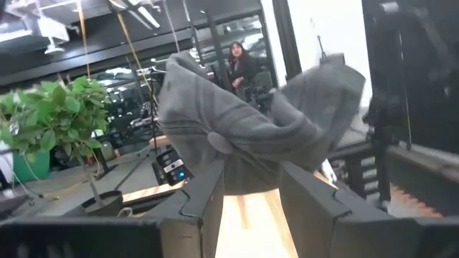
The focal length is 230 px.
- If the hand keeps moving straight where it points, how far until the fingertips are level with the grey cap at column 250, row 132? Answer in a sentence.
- The along-axis distance from the fingertips to the grey cap at column 250, row 132 works out to 4.2 centimetres.
